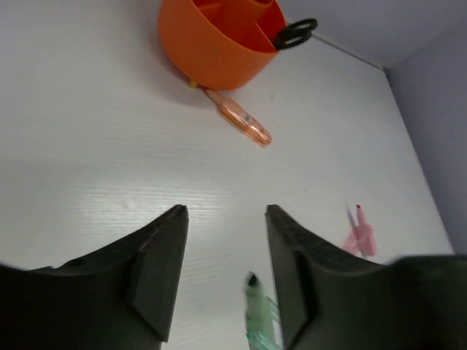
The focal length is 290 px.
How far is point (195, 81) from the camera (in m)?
0.346
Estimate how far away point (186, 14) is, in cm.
28.5
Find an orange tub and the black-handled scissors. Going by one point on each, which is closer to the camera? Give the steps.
Orange tub: at (216, 40), depth ≈ 28.9 cm
Black-handled scissors: at (297, 32), depth ≈ 32.3 cm
Depths: 28.9 < 32.3
Closer: orange tub
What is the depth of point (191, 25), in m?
0.288
